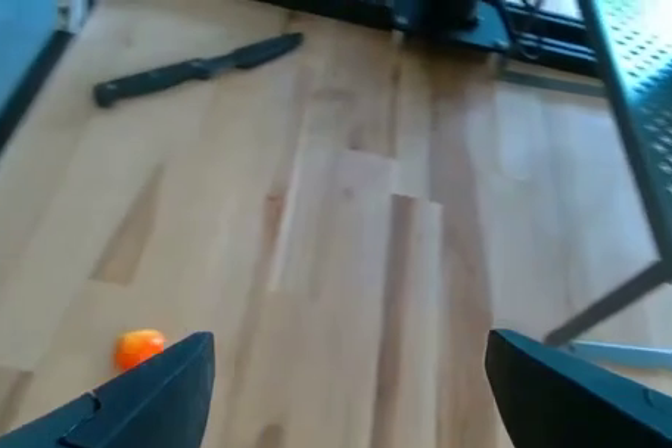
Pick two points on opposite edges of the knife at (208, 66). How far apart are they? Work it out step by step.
Real size ≈ 21.1 cm
Edge pixels: (93, 97), (302, 41)
Size in pixels = sqrt((302 - 93)^2 + (97 - 41)^2) = 216 px
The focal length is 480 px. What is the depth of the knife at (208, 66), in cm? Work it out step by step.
Distance from the camera = focal length * real size / size in pixels = 480 * 21.1 / 216 = 46.9 cm
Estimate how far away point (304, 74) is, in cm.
47.0
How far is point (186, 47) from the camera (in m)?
0.464
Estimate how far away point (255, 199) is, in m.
0.392
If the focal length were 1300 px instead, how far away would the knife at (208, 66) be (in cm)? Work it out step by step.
Distance from the camera = focal length * real size / size in pixels = 1300 * 21.1 / 216 = 127.0 cm
